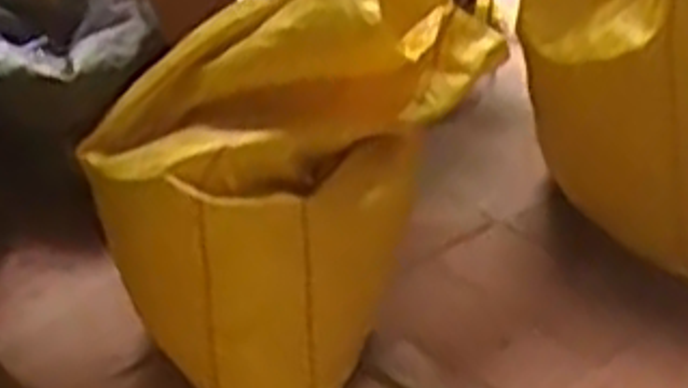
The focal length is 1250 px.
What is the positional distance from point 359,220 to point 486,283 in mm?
245

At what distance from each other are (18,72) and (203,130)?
380 mm

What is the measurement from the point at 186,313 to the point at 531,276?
15.07 inches

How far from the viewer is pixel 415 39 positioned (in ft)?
3.709

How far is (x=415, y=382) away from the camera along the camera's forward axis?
45.99 inches

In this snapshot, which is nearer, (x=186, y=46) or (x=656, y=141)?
(x=186, y=46)

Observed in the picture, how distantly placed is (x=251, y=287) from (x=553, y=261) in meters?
0.379

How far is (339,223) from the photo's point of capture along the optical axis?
1095mm

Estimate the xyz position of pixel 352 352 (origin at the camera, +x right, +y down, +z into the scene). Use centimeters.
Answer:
(0.8, 14.4, 114.7)

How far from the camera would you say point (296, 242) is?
1068mm

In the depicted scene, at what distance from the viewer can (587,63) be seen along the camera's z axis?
1231mm

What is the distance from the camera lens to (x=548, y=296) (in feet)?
4.232

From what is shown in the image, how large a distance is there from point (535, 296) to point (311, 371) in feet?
0.997

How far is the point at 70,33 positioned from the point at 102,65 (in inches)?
4.14

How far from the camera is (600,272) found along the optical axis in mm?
1300

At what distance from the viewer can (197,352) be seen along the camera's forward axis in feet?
3.643

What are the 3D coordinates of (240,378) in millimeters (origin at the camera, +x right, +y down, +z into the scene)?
(-88, 158, 1083)

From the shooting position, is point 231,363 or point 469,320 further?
point 469,320

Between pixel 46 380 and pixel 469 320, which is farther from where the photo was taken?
pixel 469 320

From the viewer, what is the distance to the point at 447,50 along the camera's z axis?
115.7 cm

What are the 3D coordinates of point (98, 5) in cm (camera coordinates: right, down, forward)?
(-29.5, -22.7, 150.0)
